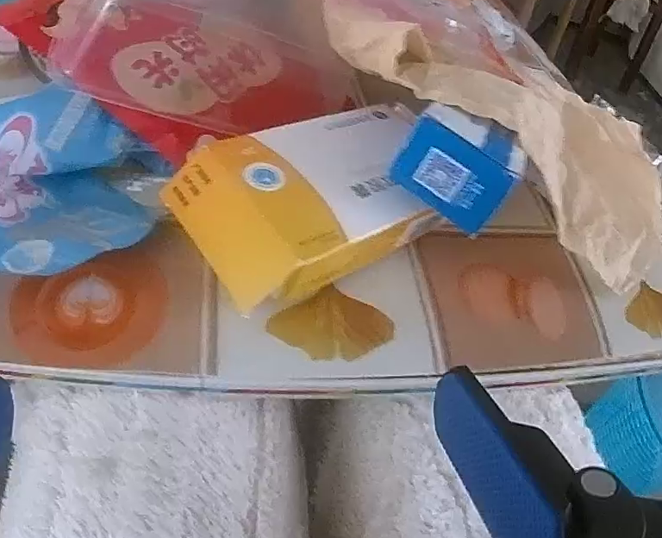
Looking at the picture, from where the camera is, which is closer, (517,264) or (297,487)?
(297,487)

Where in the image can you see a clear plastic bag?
[206,61]

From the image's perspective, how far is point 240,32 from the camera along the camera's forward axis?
294 mm

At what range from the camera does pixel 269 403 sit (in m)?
0.22

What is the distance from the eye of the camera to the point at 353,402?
0.27 metres

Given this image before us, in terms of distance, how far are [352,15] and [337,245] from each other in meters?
0.11

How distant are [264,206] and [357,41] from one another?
0.285 ft

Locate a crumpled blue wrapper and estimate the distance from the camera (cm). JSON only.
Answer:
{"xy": [25, 182], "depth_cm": 22.2}

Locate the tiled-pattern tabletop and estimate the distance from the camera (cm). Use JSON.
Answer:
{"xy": [103, 311], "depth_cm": 20.2}

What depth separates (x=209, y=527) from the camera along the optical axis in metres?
0.18

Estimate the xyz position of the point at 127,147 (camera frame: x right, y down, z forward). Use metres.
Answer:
(-0.098, -0.059, 0.239)

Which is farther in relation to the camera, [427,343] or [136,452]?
[427,343]

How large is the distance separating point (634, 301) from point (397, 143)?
0.541ft

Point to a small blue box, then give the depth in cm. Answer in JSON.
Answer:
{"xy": [456, 173], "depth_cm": 20.3}

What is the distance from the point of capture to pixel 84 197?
9.10 inches

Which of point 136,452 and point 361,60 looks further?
point 361,60

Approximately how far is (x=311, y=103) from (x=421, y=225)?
0.347 feet

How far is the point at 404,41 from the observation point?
204mm

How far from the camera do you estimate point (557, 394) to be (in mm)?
251

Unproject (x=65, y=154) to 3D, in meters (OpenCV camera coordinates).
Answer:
(-0.123, -0.053, 0.221)

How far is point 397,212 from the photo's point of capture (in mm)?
223
